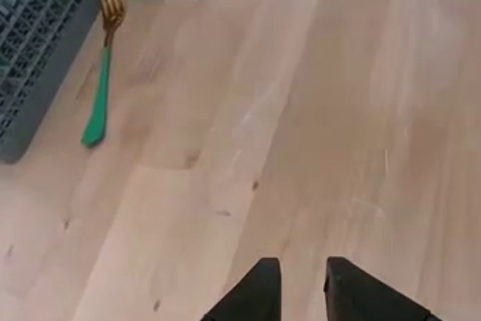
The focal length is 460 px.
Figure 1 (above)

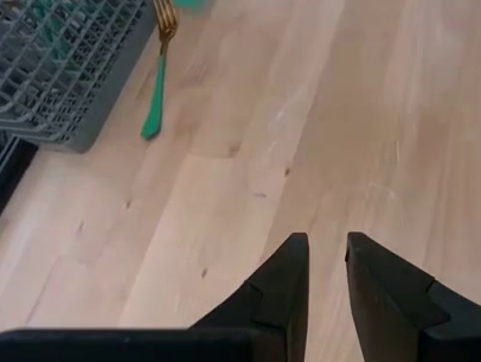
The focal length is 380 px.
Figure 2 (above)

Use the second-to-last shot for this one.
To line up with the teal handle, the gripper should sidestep left.
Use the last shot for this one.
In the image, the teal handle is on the left.
